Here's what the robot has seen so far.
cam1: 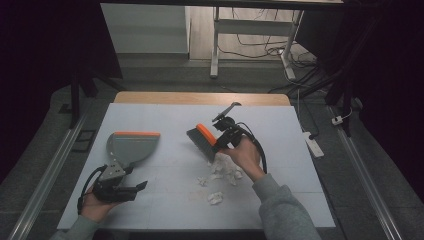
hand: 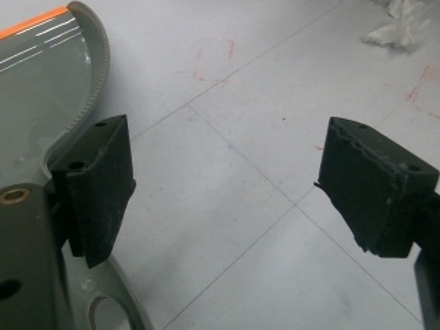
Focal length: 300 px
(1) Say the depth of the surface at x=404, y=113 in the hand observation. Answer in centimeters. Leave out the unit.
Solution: 19.8
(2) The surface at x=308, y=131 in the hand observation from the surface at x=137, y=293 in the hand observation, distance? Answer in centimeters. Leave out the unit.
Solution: 13.4
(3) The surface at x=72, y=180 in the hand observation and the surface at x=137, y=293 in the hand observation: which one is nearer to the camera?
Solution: surface at x=72, y=180 in the hand observation
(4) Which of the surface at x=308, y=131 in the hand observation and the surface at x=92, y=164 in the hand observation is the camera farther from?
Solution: surface at x=308, y=131 in the hand observation
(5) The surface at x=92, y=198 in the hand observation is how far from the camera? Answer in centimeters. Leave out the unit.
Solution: 7.5
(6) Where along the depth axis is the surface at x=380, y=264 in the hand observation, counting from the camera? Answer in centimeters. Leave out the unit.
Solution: 15.0
